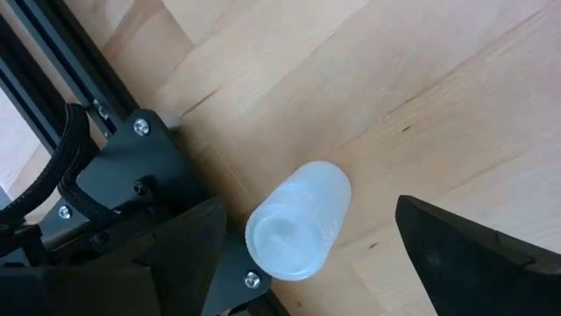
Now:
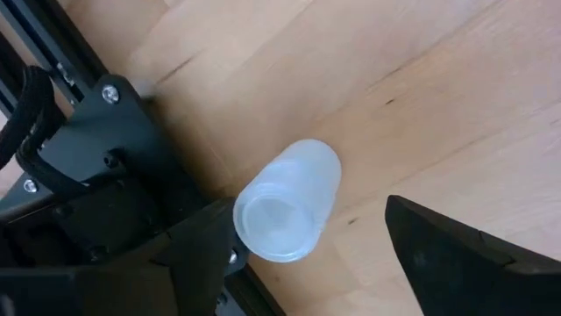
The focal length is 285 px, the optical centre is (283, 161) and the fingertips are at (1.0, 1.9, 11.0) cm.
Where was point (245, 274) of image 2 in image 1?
[269, 300]
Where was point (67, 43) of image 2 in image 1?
[102, 81]
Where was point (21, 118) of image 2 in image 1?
[63, 152]
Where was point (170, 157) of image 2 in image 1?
[196, 184]
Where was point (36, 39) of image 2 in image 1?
[75, 78]
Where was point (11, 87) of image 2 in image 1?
[55, 125]
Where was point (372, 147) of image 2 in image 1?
[389, 172]
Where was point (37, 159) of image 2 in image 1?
[76, 190]
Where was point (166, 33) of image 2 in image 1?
[191, 70]
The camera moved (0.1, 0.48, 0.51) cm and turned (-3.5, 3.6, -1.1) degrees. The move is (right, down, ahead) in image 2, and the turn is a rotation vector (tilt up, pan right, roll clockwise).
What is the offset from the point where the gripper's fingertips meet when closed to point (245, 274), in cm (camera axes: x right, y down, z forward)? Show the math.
In image 1: (269, 300)
Lens distortion: small
Corrected for the turn = (269, 300) rotated by (3.5, -3.6, 1.1) degrees = (249, 279)
Parallax in y = 279 − 274 = 5 px, too small to triangulate
Depth by eye ≈ 18.0 cm
Right of the camera = (x − centre x) × depth / focal length = (245 − 283) × 18.0 / 285 = -2.4 cm
Down from the camera = (y − centre y) × depth / focal length = (274 − 161) × 18.0 / 285 = 7.1 cm
From the fingertips = (right, down, depth) − fingertips = (-2.4, 7.1, 18.0) − (1.0, 1.9, 11.0) = (-3.4, 5.2, 7.0) cm
Would the fingertips close on that exact spot? no
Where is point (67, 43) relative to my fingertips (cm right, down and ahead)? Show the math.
In image 1: (102, 81)
Lens distortion: small
Corrected for the turn = (102, 81) rotated by (3.5, -3.6, 1.1) degrees = (74, 54)
Parallax in y = 54 − 43 = 11 px
Pixels from centre = 54 − 161 = -107 px
Depth = (focal length × move down − pixels from centre × move ahead) / parallax = (285 × 0.48 − (-107) × 0.51) / 11 = (136.8 − (-54.57)) / 11 = 191.37 / 11 = 17.4 cm
Right of the camera ≈ -13.4 cm
Down from the camera ≈ -7.3 cm
From the fingertips = (right, down, depth) − fingertips = (-13.4, -7.3, 17.4) − (1.0, 1.9, 11.0) = (-14.4, -9.2, 6.4) cm
Would the fingertips close on that exact spot? no
